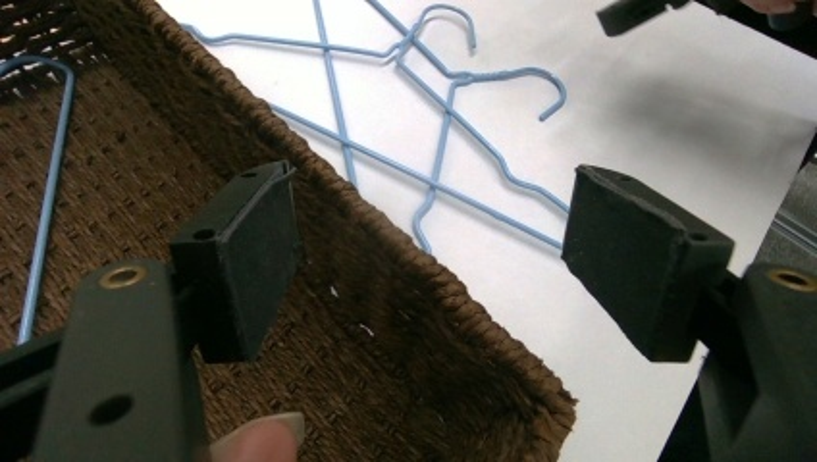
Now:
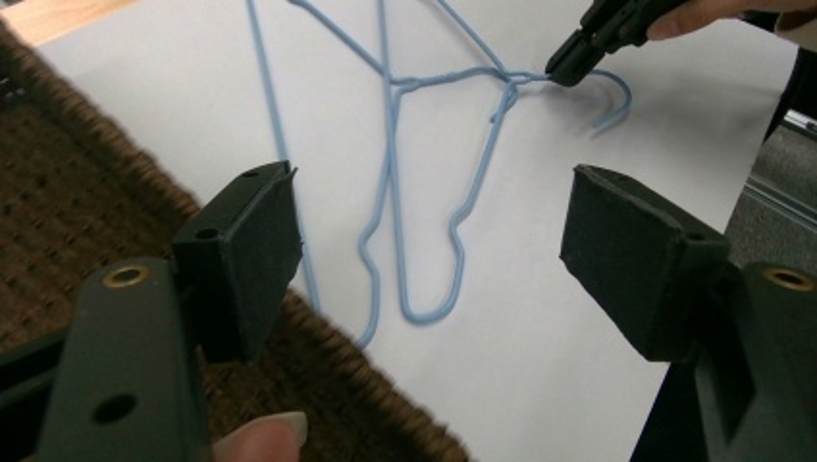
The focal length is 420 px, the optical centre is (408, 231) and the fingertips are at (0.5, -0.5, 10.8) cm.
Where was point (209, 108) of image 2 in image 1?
[274, 85]
